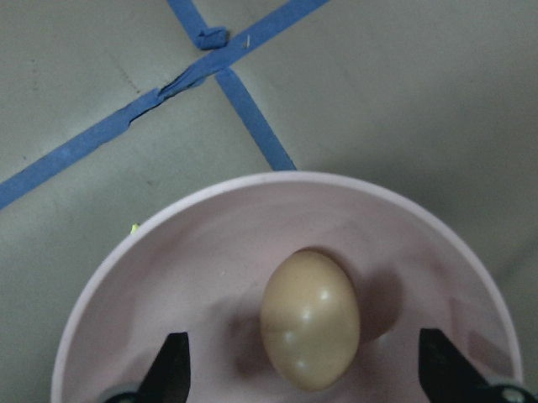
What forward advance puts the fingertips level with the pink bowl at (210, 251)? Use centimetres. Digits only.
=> 1.3
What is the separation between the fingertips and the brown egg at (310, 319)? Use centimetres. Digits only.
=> 1.2
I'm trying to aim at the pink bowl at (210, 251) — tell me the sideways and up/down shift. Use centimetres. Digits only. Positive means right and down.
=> -3.9, -3.5
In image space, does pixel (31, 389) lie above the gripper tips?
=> no
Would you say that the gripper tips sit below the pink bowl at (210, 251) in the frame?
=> yes
